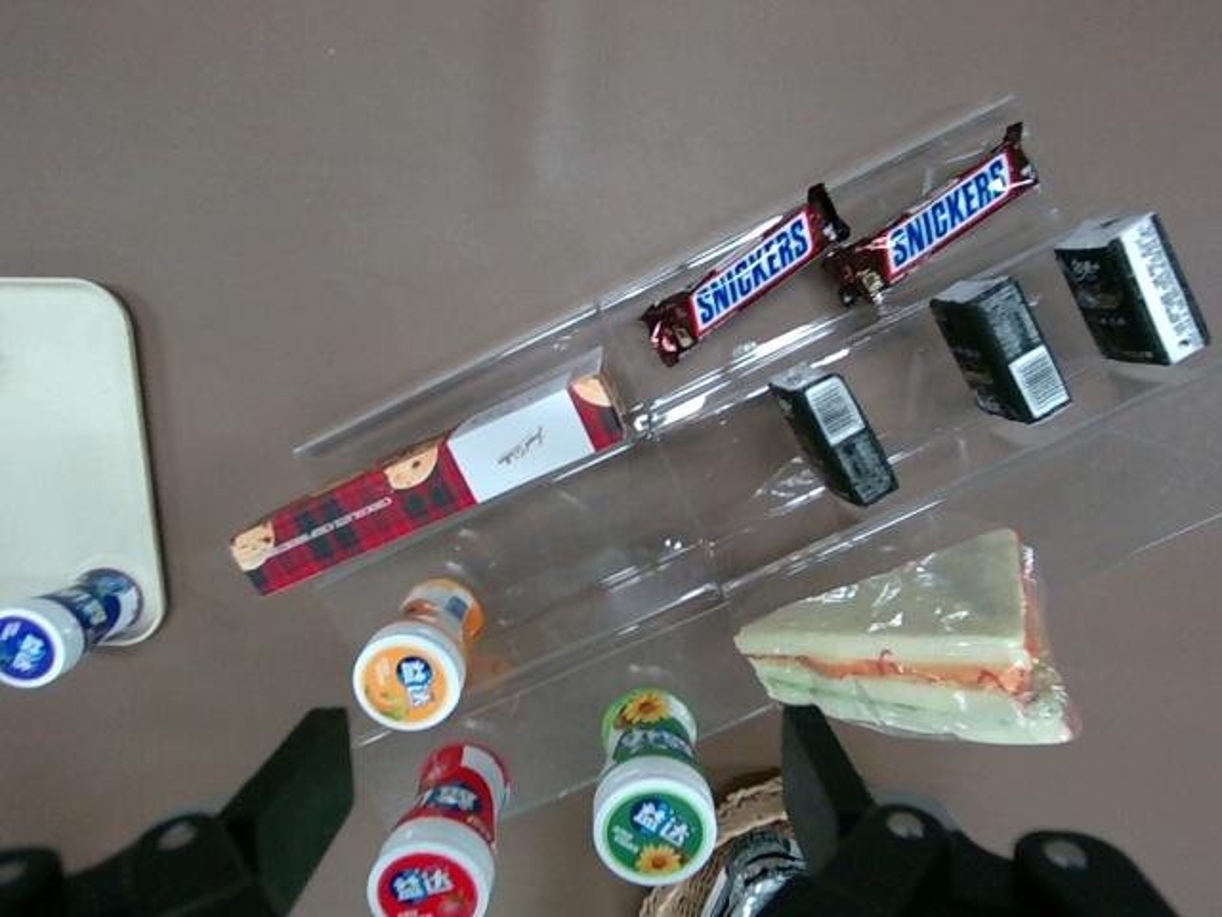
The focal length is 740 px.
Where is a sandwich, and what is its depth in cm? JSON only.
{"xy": [930, 648], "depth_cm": 30.4}
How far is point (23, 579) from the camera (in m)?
0.547
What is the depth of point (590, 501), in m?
0.525
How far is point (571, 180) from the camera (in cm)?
48.7
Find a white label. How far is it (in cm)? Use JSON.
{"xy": [1041, 386], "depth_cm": 36.8}
